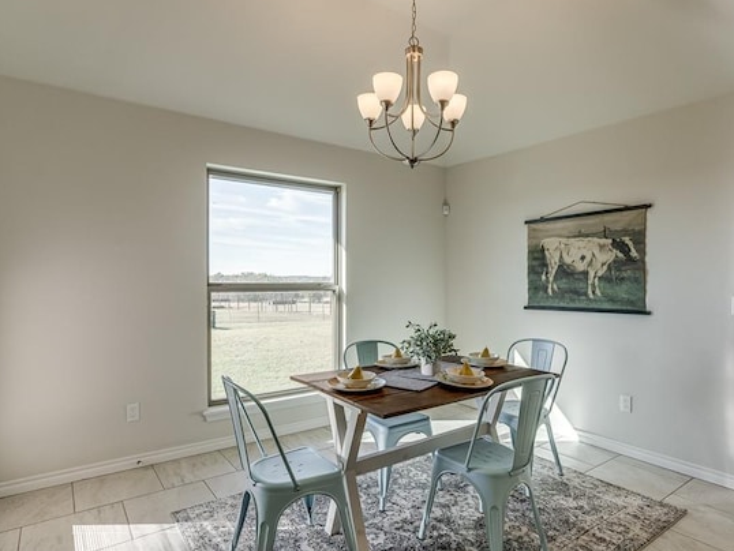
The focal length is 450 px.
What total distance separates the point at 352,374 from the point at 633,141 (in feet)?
9.14

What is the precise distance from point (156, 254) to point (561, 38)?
3.18 m

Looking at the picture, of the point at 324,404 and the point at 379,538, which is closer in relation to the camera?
the point at 379,538

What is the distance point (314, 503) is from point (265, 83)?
2878 mm

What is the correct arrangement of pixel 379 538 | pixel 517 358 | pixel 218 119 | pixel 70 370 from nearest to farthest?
1. pixel 379 538
2. pixel 70 370
3. pixel 218 119
4. pixel 517 358

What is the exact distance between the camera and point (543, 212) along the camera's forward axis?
400cm

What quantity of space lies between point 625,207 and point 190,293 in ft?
11.0

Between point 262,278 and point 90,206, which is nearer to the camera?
point 90,206

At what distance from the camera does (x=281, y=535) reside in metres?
2.35

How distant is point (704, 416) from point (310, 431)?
293cm

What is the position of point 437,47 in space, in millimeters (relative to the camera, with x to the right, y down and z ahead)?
(535, -1744, 3432)

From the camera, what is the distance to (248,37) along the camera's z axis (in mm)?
2949

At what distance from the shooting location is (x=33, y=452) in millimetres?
2840

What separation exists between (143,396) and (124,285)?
80cm

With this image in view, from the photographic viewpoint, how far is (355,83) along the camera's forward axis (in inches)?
139

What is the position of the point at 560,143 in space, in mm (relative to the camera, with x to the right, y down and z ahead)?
(1664, -1138, 3895)

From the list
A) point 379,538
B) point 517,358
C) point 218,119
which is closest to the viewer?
point 379,538

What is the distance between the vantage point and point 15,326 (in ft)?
9.14

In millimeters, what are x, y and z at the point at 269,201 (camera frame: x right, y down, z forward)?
(-847, -647, 3911)

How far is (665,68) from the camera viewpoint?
2923 millimetres

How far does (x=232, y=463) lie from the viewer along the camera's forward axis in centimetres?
326

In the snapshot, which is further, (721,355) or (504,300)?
(504,300)

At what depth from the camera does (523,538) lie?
234 centimetres
